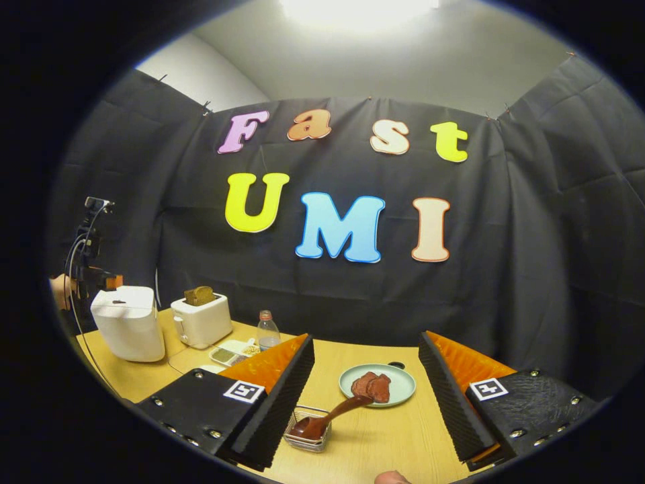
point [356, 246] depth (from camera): 85.3 centimeters.
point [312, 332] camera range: 85.9 centimeters.
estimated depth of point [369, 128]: 89.3 centimeters.
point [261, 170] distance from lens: 96.0 centimeters.
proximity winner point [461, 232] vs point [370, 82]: Point [461, 232].
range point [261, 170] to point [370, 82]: 171.2 centimeters.
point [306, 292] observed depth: 87.7 centimeters.
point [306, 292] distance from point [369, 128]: 90.6 centimeters.
